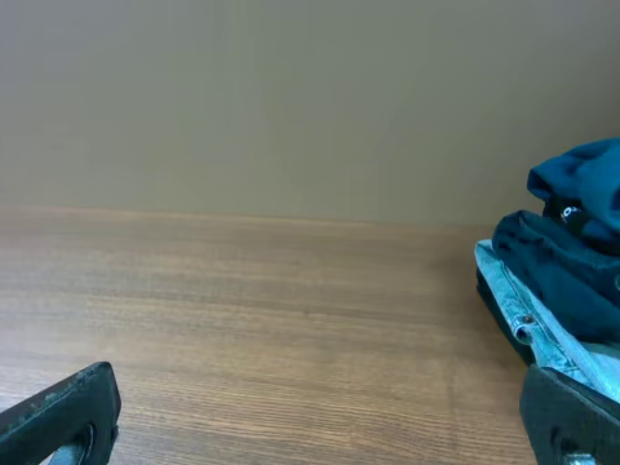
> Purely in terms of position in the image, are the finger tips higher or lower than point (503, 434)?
higher
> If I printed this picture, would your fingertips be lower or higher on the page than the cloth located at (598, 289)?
lower
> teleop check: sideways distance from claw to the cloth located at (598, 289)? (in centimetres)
19 right
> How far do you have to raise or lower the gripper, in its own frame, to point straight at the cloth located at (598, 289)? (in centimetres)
9 down
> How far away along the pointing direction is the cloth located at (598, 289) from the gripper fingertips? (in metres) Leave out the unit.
0.18
